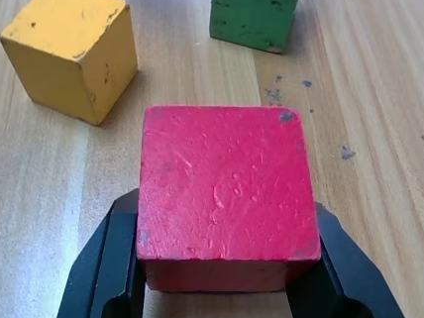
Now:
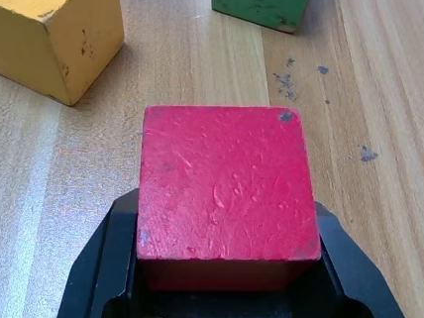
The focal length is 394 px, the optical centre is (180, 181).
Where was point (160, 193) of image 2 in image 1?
moved
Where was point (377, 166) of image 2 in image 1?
[355, 163]
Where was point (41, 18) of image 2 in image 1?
[75, 58]
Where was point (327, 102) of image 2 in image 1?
[311, 111]
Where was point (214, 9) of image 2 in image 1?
[212, 36]
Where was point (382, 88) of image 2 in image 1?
[358, 96]
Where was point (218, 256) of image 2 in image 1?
moved
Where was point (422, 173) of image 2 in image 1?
[393, 167]
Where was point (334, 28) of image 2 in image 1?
[315, 46]
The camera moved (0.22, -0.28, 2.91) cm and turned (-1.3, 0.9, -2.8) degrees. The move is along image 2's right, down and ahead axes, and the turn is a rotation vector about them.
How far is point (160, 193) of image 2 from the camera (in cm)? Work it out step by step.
In image 1: it moved, so can't triangulate
Depth by eye ≈ 8.9 cm
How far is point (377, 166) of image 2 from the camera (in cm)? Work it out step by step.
In image 1: (355, 163)
Lens distortion: small
Without the rotation = (355, 163) rotated by (1.3, -0.9, 2.8) degrees = (349, 163)
Shift in x = 349 − 377 = -28 px
Pixels from centre = 349 − 180 = 169 px
Depth = (focal length × move right − pixels from centre × move ahead) / shift = (394 × 0.22 − 169 × 2.91) / (-28) = (86.68 − 491.79) / (-28) = -405.11 / (-28) = 14.5 cm
